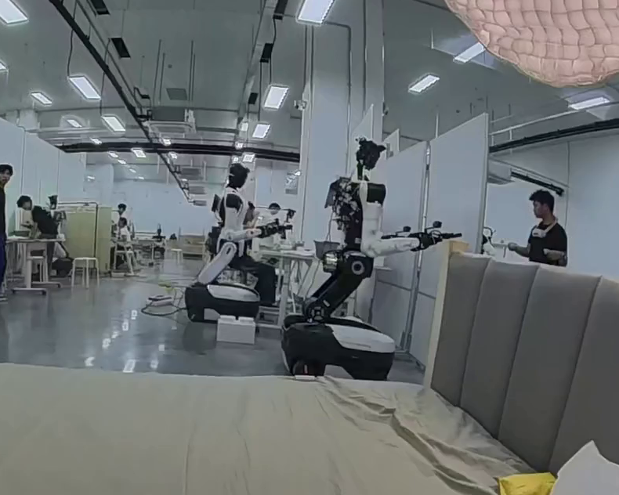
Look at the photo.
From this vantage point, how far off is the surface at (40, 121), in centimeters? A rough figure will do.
~682 centimeters
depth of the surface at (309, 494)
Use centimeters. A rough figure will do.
~52 centimeters
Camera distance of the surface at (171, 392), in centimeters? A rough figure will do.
~83 centimeters
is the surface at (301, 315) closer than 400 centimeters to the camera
yes
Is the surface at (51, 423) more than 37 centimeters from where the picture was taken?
yes
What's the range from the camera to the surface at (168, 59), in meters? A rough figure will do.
~7.21 meters
